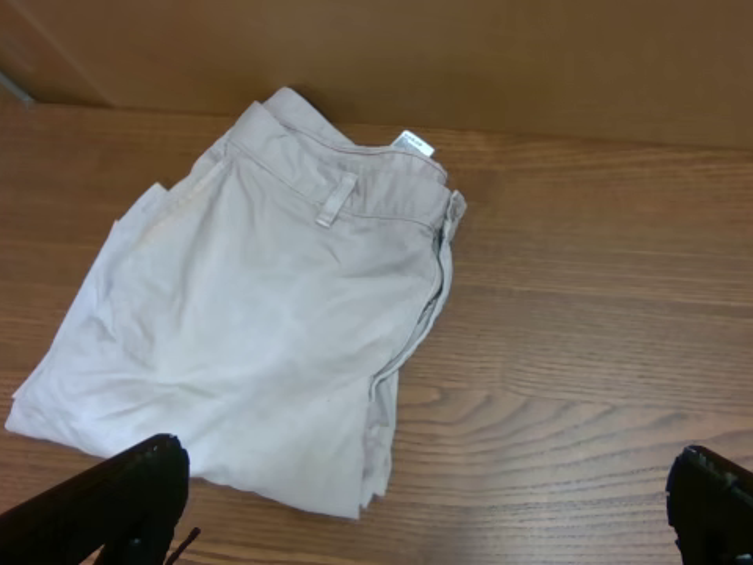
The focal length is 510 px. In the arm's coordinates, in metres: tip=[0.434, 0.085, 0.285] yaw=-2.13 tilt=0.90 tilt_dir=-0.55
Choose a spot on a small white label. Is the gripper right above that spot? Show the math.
Small white label: at (407, 134)
Spot straight below the gripper: (430, 510)
Error right in the image: about -0.026 m
Error up in the image: about 0.333 m
Image right, in the arm's axes = (cos(yaw), sin(yaw)) = (cos(-2.13), sin(-2.13)) = (-0.531, -0.848)
Image up, in the arm's axes = (-sin(yaw), cos(yaw)) = (0.848, -0.531)
Move = error right * image right + error up * image up = -0.026 * (-0.531, -0.848) + 0.333 * (0.848, -0.531) = (0.296, -0.155) m
Goal = tip + move = (0.434, 0.085) + (0.296, -0.155) = (0.730, -0.070) m
Distance to move = sqrt(0.296^2 + (-0.155)^2) = 0.334 m
Lined up (within 0.02 m)? 0.334 >= 0.02, so no
